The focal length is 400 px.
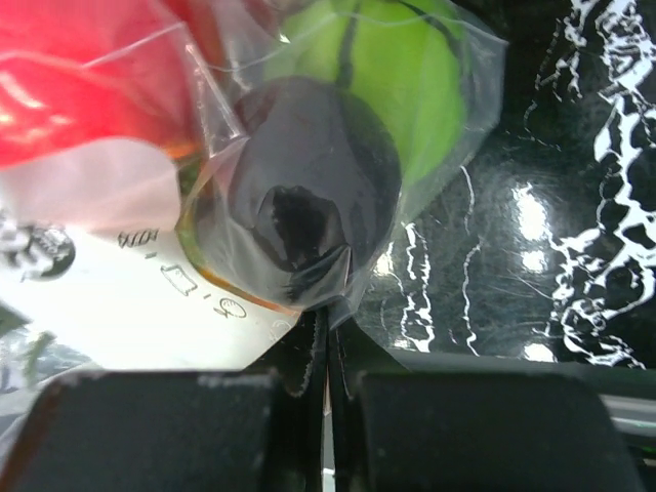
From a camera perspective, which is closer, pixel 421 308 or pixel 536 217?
pixel 536 217

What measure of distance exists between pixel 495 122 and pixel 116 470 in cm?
23.0

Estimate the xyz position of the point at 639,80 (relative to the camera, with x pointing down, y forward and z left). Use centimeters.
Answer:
(-7.9, 18.4, -14.2)

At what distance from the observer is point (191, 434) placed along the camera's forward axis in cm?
3.1

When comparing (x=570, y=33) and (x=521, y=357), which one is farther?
(x=521, y=357)

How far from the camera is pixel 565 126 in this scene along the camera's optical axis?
203 mm

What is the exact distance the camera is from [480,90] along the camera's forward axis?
211mm

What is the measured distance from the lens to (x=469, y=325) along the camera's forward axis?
0.278 metres

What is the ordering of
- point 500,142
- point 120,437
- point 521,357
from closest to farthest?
point 120,437
point 500,142
point 521,357

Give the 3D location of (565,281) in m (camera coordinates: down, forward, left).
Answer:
(0.019, 0.238, -0.139)

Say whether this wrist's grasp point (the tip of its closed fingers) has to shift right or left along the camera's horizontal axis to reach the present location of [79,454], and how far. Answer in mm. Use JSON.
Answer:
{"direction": "left", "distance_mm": 17}

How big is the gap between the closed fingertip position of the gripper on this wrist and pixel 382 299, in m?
0.155

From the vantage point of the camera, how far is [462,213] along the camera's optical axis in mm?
245

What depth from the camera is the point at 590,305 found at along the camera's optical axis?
238 mm

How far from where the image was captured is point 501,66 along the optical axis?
0.203m

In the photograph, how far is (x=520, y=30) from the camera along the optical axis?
0.193 metres

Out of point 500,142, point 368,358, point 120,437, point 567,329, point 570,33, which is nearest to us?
point 120,437

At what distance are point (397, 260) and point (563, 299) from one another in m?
0.105

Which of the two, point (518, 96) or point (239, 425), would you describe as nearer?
point (239, 425)

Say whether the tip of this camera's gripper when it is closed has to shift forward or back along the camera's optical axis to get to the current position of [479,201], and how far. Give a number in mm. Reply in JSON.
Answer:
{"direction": "forward", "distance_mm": 89}

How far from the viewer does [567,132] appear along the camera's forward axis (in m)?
0.204

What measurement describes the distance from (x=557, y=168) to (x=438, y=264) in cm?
9.1

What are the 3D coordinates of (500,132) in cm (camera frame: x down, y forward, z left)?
(-6.4, 21.7, -9.2)

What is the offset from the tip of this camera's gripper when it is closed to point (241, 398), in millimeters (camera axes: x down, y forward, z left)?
(-7, -116, 6)

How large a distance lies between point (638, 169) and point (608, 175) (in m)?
0.013

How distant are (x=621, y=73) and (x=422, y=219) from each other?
12.3cm

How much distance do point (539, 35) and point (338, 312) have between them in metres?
0.171
